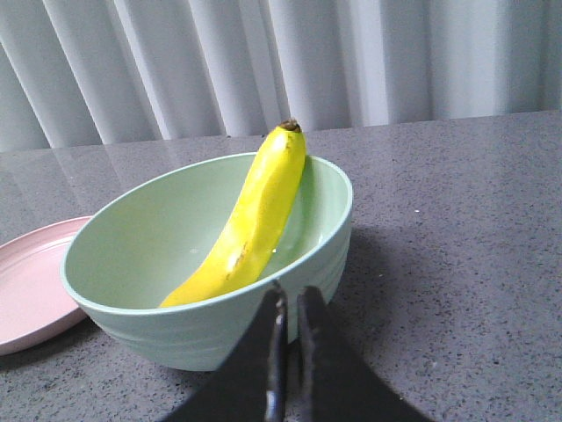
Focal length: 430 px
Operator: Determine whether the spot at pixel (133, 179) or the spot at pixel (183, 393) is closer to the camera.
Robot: The spot at pixel (183, 393)
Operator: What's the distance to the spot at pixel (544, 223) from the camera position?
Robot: 364 millimetres
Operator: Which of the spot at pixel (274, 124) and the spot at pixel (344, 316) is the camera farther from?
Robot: The spot at pixel (274, 124)
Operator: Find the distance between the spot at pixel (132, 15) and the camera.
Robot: 689 millimetres
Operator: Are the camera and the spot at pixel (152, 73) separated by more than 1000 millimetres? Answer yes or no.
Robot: No
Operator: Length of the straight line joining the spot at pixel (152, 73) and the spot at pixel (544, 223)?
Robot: 623 millimetres
